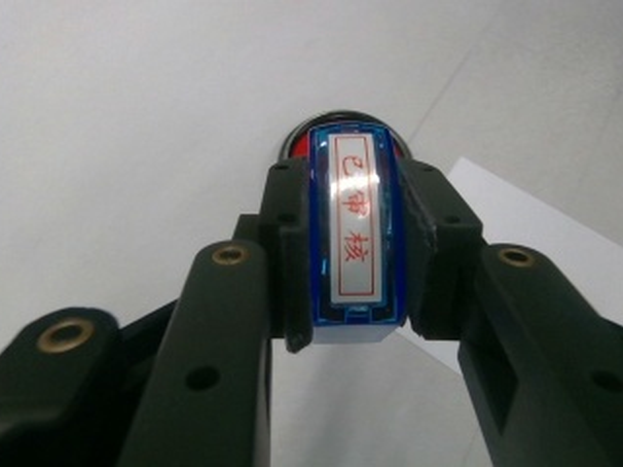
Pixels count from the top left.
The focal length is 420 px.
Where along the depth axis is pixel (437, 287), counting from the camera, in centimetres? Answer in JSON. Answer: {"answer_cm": 8.6}
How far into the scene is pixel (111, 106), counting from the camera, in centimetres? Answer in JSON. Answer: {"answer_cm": 23.6}
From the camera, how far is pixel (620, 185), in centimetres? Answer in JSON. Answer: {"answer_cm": 22.7}
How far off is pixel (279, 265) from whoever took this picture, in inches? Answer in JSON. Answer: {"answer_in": 3.3}
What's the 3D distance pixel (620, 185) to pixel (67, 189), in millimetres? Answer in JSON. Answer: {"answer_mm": 292}
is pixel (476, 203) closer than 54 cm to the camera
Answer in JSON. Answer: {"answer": true}
